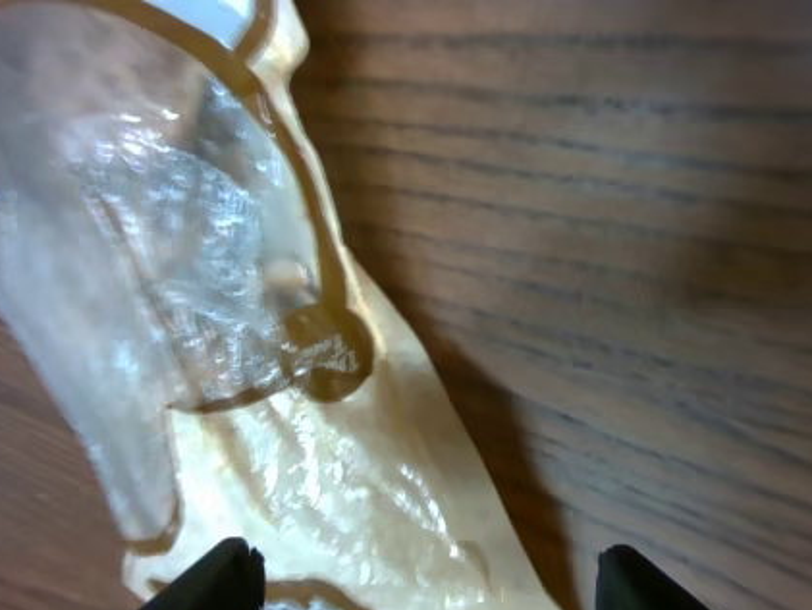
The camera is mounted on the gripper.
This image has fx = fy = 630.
For a straight-on approach to the pale pouch located at column 112, row 176, what lateral and vertical repositioning does the gripper need first? Answer in cm.
6.6 centimeters left, then 5.0 centimeters up
Distance from the jaw tips to the pale pouch located at column 112, row 176 along the approach axis? Answer in cm.
5.5 centimeters
